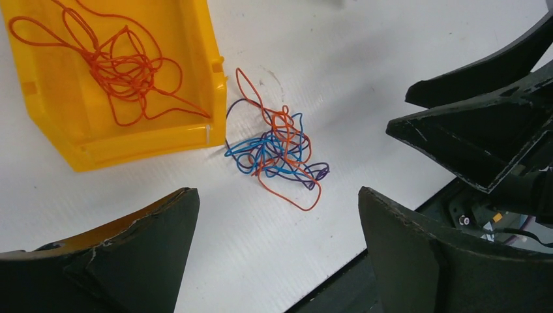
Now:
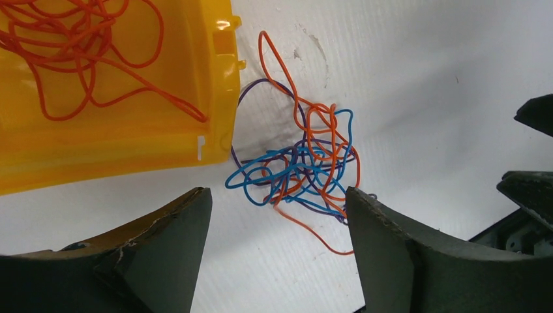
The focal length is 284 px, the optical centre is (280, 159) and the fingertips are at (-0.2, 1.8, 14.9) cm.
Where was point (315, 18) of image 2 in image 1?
[270, 61]
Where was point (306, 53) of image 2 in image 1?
[267, 82]
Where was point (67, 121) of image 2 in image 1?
[130, 126]
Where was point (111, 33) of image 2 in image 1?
[154, 79]
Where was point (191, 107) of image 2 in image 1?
[200, 111]
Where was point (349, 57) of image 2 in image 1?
[295, 82]
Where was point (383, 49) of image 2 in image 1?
[317, 75]
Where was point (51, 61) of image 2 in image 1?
[122, 96]
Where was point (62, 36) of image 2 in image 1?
[128, 83]
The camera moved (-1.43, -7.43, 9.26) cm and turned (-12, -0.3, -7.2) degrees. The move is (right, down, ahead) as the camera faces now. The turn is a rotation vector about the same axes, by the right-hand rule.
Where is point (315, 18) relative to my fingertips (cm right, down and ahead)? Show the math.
In image 1: (270, 61)
Lens distortion: small
Without the rotation = (270, 61) rotated by (12, 0.3, 7.2) degrees = (288, -12)
Disparity in y = -12 - 18 = -30 px
Pixels from centre = -12 - 159 = -171 px
Depth = (focal length * move down - pixels from centre * move ahead) / disparity = (284 * (-7.43) - (-171) * 9.26) / (-30) = (-2110.12 - (-1583.46)) / (-30) = -526.66 / (-30) = 17.6 cm
Right of the camera = (x - centre x) * depth / focal length = (315 - 280) * 17.6 / 284 = 2.2 cm
Down from the camera = (y - centre y) * depth / focal length = (18 - 159) * 17.6 / 284 = -8.7 cm
Offset = (right, down, depth) - fingertips = (2.2, -8.7, 17.6) - (-0.2, 1.8, 14.9) = (2.4, -10.5, 2.7) cm
Would closing now pinch that exact spot? no
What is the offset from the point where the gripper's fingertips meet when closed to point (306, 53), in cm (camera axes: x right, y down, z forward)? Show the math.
In image 1: (267, 82)
Lens distortion: small
Without the rotation = (267, 82) rotated by (12, 0.3, 7.2) degrees = (282, 12)
Disparity in y = 12 - 53 = -41 px
Pixels from centre = 12 - 159 = -147 px
Depth = (focal length * move down - pixels from centre * move ahead) / disparity = (284 * (-7.43) - (-147) * 9.26) / (-41) = (-2110.12 - (-1361.22)) / (-41) = -748.9 / (-41) = 18.3 cm
Right of the camera = (x - centre x) * depth / focal length = (306 - 280) * 18.3 / 284 = 1.7 cm
Down from the camera = (y - centre y) * depth / focal length = (53 - 159) * 18.3 / 284 = -6.8 cm
Offset = (right, down, depth) - fingertips = (1.7, -6.8, 18.3) - (-0.2, 1.8, 14.9) = (1.9, -8.6, 3.4) cm
Would closing now pinch that exact spot? no
